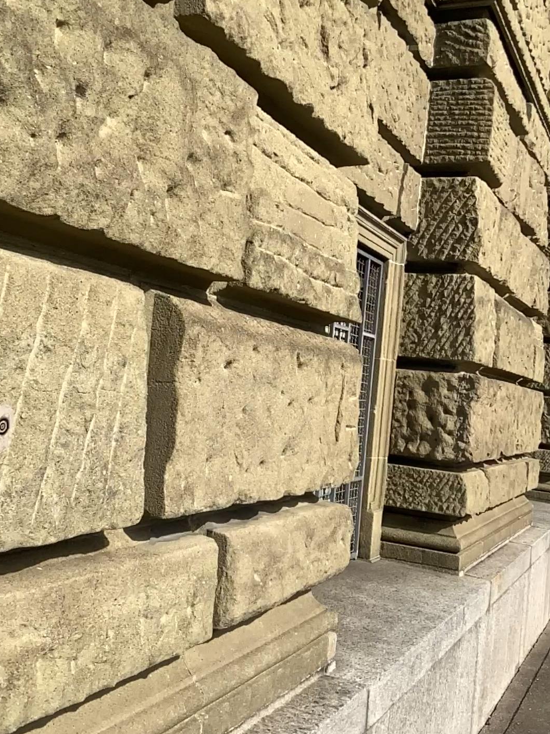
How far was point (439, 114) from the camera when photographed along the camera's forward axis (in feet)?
13.9

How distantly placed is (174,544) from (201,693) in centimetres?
42

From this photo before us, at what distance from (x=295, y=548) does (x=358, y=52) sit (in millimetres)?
1478

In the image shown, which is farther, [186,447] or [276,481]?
[276,481]

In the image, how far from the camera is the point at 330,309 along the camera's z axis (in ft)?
7.87

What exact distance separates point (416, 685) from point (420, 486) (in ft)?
4.57

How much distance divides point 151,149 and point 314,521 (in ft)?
4.14

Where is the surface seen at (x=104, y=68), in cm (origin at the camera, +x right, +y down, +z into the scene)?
(-29, -50, 139)

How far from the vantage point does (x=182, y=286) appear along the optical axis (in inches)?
71.4

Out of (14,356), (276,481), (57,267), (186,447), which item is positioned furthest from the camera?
(276,481)

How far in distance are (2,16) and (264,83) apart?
36.2 inches

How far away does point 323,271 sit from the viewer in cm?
232

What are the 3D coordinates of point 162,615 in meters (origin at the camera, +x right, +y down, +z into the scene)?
(-0.22, 0.48, 1.65)

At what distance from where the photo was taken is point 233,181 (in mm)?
1846

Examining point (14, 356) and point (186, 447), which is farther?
point (186, 447)

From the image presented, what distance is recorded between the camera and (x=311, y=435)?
7.48 feet

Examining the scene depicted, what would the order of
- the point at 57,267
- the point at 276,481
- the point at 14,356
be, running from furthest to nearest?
1. the point at 276,481
2. the point at 57,267
3. the point at 14,356

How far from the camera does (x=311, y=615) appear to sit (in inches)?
98.2

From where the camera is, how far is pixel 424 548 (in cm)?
420

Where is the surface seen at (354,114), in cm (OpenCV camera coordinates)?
(24, -77, 250)

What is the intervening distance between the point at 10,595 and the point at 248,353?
0.82 meters

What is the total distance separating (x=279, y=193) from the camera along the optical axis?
208cm
